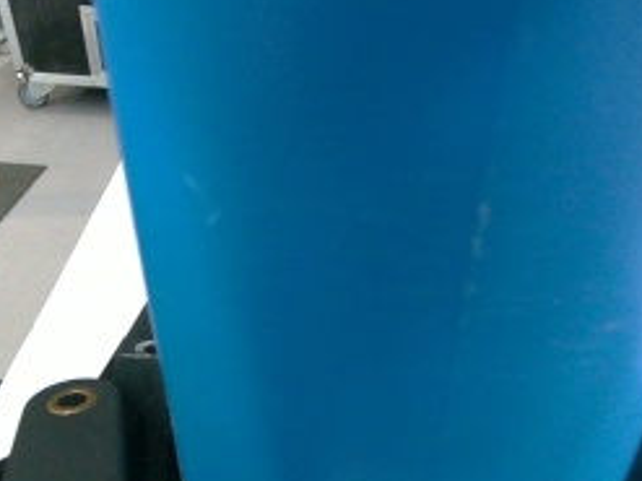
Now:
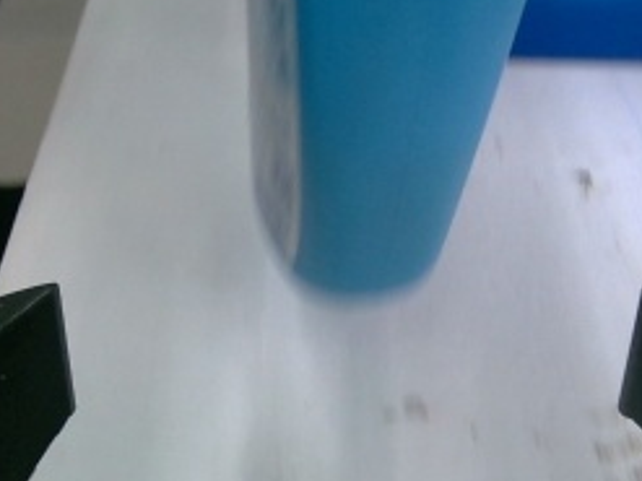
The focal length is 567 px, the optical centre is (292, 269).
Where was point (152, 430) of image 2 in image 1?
out of view
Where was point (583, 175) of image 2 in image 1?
out of view
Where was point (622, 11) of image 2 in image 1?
out of view
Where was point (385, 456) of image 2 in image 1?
out of view
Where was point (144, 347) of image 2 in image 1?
out of view
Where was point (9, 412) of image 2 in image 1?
on the gripper
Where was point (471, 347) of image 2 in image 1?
out of view
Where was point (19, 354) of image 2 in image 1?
on the gripper
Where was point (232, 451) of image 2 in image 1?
out of view
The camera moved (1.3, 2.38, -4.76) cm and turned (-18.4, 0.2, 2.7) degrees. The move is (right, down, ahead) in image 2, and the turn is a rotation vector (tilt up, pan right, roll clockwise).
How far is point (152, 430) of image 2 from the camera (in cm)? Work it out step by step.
Match in image 1: out of view, so can't triangulate
Estimated depth ≈ 19.6 cm
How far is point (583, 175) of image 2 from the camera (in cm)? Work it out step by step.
Match in image 1: out of view, so can't triangulate
Estimated depth ≈ 26.4 cm
